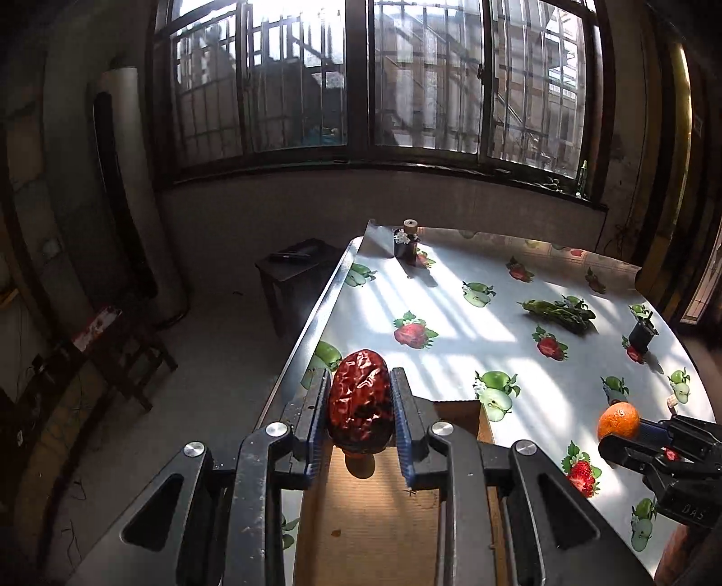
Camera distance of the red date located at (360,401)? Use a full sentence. From where the picture was taken, the red date located at (360,401) is about 98 millimetres away.
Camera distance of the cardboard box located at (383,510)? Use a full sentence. From where the picture was taken, the cardboard box located at (383,510) is about 238 millimetres away.
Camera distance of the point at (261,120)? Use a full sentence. From where the picture was taken, the point at (261,120) is about 1277 millimetres away.
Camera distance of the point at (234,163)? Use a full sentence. From where the picture was taken, the point at (234,163) is about 1345 millimetres away.
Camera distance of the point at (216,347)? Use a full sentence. From where the picture was taken, the point at (216,347) is about 1436 millimetres away.
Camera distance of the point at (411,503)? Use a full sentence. From where the picture was taken, the point at (411,503) is about 242 millimetres away.
